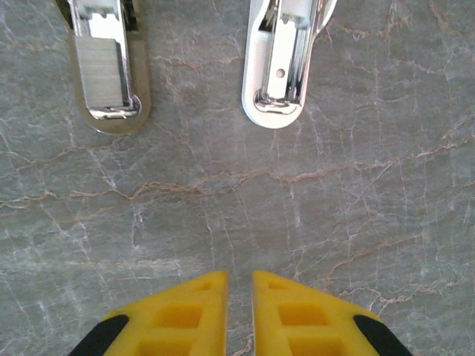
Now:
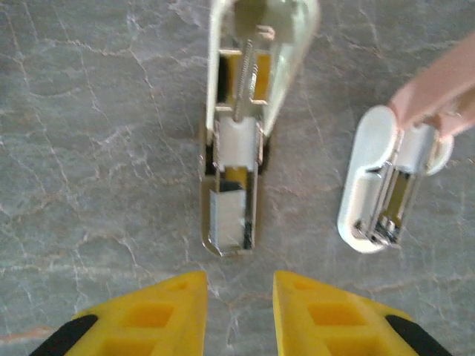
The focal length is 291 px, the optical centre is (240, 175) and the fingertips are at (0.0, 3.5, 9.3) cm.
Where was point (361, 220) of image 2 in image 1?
[263, 89]
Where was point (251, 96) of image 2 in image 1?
out of view
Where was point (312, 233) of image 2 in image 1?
[216, 113]
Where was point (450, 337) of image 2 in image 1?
[376, 230]
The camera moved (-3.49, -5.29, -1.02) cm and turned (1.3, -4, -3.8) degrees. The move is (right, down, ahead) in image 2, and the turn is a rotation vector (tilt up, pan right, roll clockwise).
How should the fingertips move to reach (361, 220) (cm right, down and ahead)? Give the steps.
In image 1: (263, 89)
Lens distortion: small
Corrected for the turn = (263, 89) rotated by (-1.3, 4, 3.8) degrees = (289, 98)
Shift in y = 98 - 220 = -122 px
Pixels from centre = 98 - 175 = -77 px
Depth = (focal length * move down - pixels from centre * move ahead) / shift = (291 * (-5.29) - (-77) * (-1.02)) / (-122) = (-1539.39 - 78.54) / (-122) = -1617.93 / (-122) = 13.3 cm
Right of the camera = (x - centre x) * depth / focal length = (361 - 240) * 13.3 / 291 = 5.5 cm
Down from the camera = (y - centre y) * depth / focal length = (220 - 175) * 13.3 / 291 = 2.1 cm
From the fingertips = (right, down, depth) - fingertips = (5.5, 2.1, 13.3) - (0.0, 3.5, 9.3) = (5.5, -1.4, 4.0) cm
Between the fingers? no
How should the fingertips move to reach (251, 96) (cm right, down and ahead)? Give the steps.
In image 1: out of view, so can't triangulate
Estimated depth ≈ 8.7 cm
Right of the camera = (x - centre x) * depth / focal length = (251 - 240) * 8.7 / 291 = 0.3 cm
Down from the camera = (y - centre y) * depth / focal length = (96 - 175) * 8.7 / 291 = -2.4 cm
From the fingertips = (right, down, depth) - fingertips = (0.3, -2.4, 8.7) - (0.0, 3.5, 9.3) = (0.3, -5.9, -0.6) cm
Between the fingers? no
